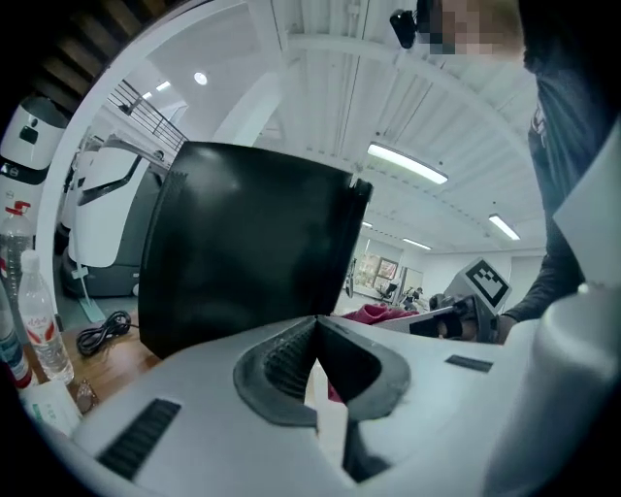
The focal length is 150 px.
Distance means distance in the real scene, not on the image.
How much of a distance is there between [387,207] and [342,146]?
92.10 inches

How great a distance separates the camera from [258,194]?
0.705 feet

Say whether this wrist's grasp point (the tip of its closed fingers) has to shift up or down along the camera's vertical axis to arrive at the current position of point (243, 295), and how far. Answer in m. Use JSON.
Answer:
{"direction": "down", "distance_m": 0.031}

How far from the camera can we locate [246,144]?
3.352 feet

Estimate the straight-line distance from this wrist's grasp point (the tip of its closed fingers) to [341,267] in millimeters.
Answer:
118

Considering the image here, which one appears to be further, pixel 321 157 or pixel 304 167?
pixel 321 157

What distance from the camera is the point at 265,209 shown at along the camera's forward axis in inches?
8.52

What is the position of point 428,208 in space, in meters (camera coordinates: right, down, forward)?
(2.766, -0.894, 2.965)

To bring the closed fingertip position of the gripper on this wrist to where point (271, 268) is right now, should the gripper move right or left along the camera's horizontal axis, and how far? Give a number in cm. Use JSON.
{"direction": "left", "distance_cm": 7.5}

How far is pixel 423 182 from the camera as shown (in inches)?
88.03

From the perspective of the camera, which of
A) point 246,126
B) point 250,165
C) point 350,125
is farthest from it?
point 350,125

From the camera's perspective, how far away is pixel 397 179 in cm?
251.4

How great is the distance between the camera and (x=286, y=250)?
0.724 feet

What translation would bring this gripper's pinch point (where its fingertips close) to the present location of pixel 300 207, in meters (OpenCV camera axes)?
(-0.029, -0.111, 0.107)

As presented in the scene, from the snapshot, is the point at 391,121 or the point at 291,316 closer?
the point at 291,316

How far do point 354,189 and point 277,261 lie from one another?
0.165 metres

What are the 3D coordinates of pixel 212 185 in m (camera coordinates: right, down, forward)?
(-0.176, -0.102, 0.213)

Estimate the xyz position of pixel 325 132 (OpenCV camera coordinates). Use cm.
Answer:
(18.5, -183.3, 203.2)

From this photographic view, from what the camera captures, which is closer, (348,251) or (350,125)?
(348,251)

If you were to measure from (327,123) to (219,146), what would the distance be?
2.350 metres

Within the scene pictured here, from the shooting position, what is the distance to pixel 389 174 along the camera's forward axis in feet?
8.122

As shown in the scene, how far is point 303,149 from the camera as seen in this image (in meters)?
2.473

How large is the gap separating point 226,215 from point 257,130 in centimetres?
133.5

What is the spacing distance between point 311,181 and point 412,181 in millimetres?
3070

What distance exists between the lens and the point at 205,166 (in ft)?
0.691

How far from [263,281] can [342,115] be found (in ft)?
7.725

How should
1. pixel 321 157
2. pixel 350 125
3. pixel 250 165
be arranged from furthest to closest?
pixel 321 157, pixel 350 125, pixel 250 165
